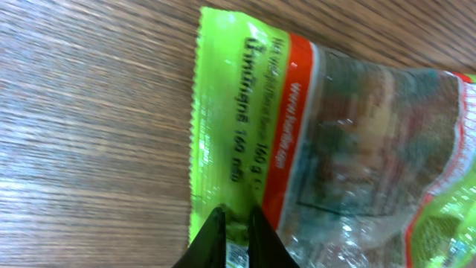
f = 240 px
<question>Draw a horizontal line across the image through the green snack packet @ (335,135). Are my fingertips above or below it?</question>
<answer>The fingertips appear below the green snack packet @ (335,135) in the image.</answer>
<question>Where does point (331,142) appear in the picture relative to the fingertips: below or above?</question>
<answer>Point (331,142) appears above the fingertips in the picture.</answer>
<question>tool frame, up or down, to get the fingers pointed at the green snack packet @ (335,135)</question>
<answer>In the end effector's frame, pointing straight at the green snack packet @ (335,135) requires the gripper to move up.</answer>
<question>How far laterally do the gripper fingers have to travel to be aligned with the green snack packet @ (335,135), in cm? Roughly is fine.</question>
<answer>For the green snack packet @ (335,135): 4 centimeters to the right.</answer>
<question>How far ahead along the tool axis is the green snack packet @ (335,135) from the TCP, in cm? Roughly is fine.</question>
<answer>Estimated 1 centimeter.</answer>
